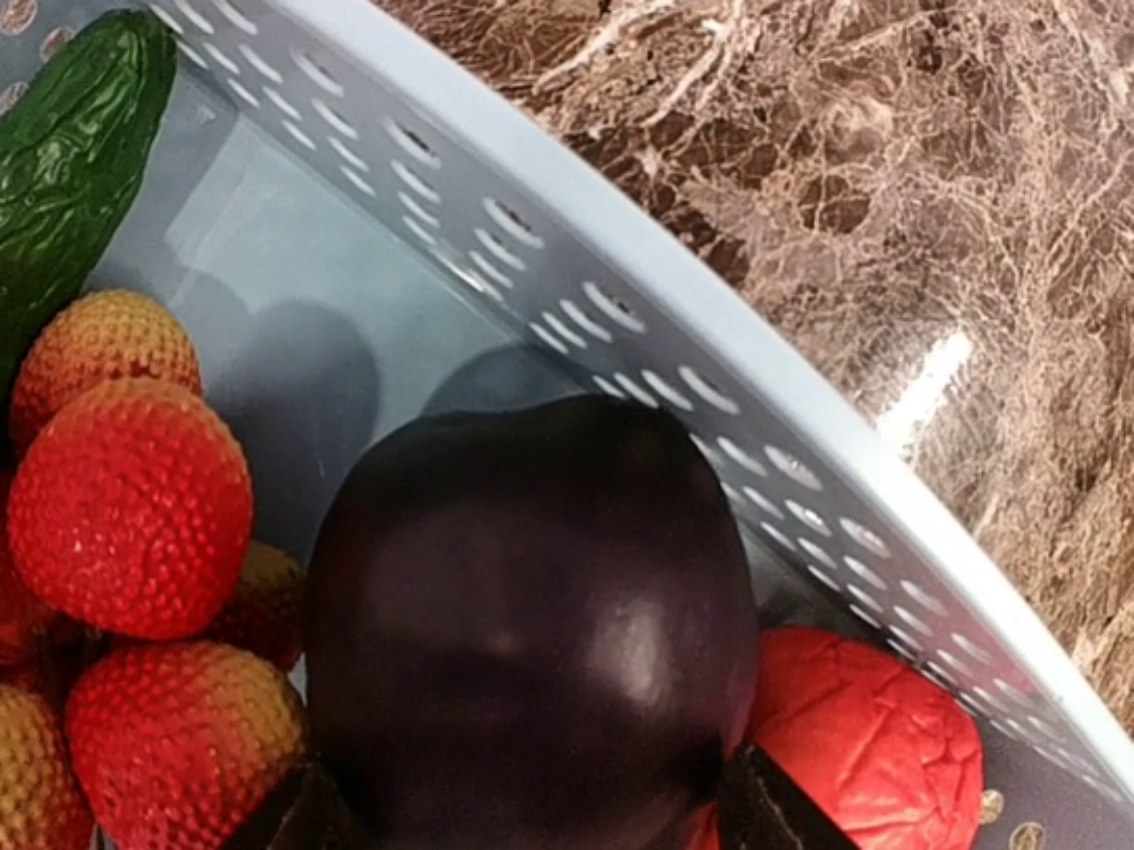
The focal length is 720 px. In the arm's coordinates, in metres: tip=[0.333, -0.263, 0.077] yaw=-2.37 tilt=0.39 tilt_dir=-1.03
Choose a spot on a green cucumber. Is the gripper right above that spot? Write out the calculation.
Green cucumber: at (42, 195)
Where the gripper would land: (531, 785)
Gap right in the picture ≈ -0.079 m
Gap up in the picture ≈ 0.091 m
Picture right, in the arm's axes = (cos(yaw), sin(yaw)) = (cos(-2.37), sin(-2.37)) = (-0.717, -0.697)
Picture up, in the arm's axes = (-sin(yaw), cos(yaw)) = (0.697, -0.717)
Move = gap right * picture right + gap up * picture up = -0.079 * (-0.717, -0.697) + 0.091 * (0.697, -0.717) = (0.120, -0.010) m
Target = tip + move = (0.333, -0.263) + (0.120, -0.010) = (0.453, -0.273) m
Length of the move = sqrt(0.120^2 + (-0.010)^2) = 0.120 m
Lined up (within 0.02 m)? 0.120 >= 0.02, so no
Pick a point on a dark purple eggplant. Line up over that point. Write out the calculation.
Dark purple eggplant: at (535, 638)
Where the gripper would land: (531, 785)
Gap right in the picture ≈ 0.000 m
Gap up in the picture ≈ 0.027 m
Picture right, in the arm's axes = (cos(yaw), sin(yaw)) = (cos(-2.37), sin(-2.37)) = (-0.717, -0.697)
Picture up, in the arm's axes = (-sin(yaw), cos(yaw)) = (0.697, -0.717)
Move = gap right * picture right + gap up * picture up = 0.000 * (-0.717, -0.697) + 0.027 * (0.697, -0.717) = (0.019, -0.019) m
Target = tip + move = (0.333, -0.263) + (0.019, -0.019) = (0.352, -0.282) m
Length of the move = sqrt(0.019^2 + (-0.019)^2) = 0.027 m
Lined up before the move (within 0.02 m)? 0.027 >= 0.02, so no
